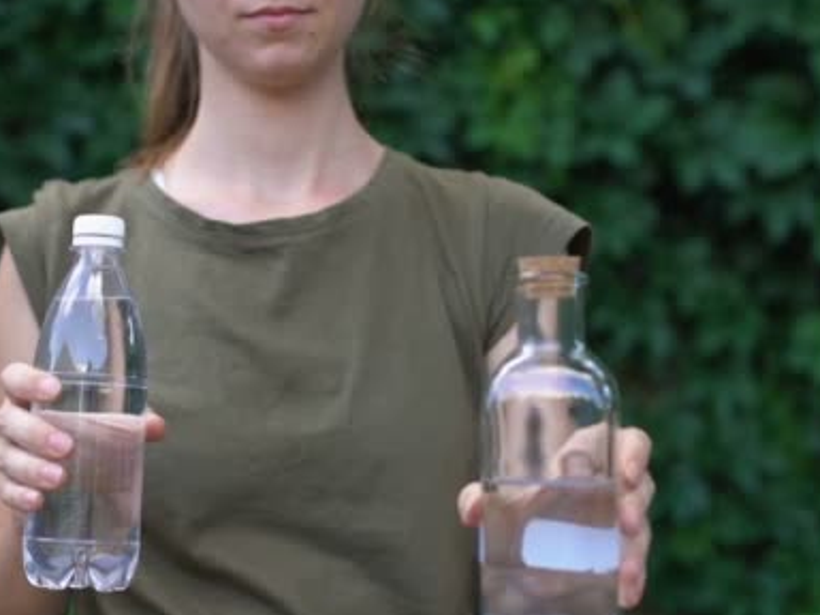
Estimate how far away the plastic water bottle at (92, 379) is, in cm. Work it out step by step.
Endpoints: (95, 213), (78, 591)
Physical size ≈ 23.0 cm
Apparent size = sqrt((95 - 78)^2 + (591 - 213)^2) = 378 px
Focal length ≈ 3680 px
Distance from the camera = focal length * physical size / apparent size = 3680 * 23.0 / 378 = 223.9 cm
